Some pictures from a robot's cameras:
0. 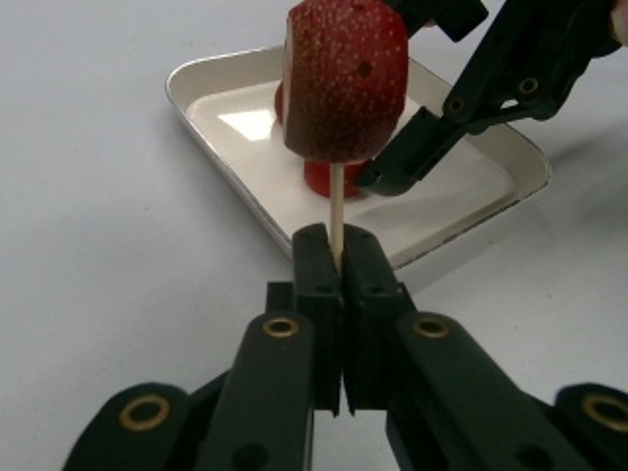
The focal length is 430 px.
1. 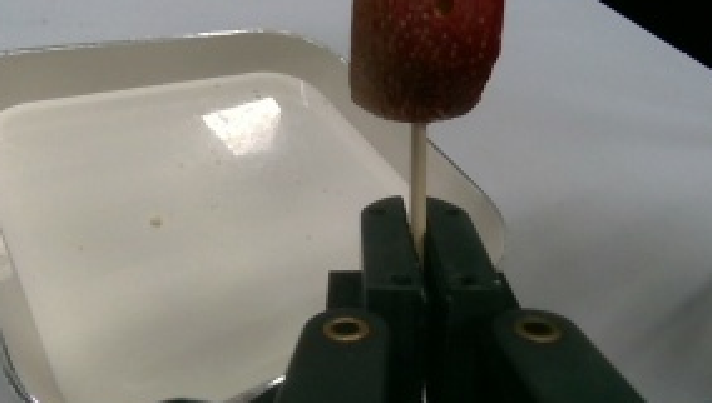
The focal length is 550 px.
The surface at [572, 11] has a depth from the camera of 0.435m.
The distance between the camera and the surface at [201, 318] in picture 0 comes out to 0.142m.
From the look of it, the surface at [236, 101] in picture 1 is 0.226m from the camera.
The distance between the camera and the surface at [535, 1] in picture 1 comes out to 0.428m.
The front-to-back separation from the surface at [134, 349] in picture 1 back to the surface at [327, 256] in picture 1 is 0.039m.
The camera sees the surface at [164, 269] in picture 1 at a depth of 0.158m.
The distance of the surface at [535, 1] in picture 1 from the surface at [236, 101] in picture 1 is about 0.300m.
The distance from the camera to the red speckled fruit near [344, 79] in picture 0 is 0.075m.
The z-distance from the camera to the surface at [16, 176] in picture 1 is 0.170m.
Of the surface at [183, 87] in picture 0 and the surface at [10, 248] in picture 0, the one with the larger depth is the surface at [183, 87] in picture 0.
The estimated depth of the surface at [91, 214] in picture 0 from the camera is 0.162m.
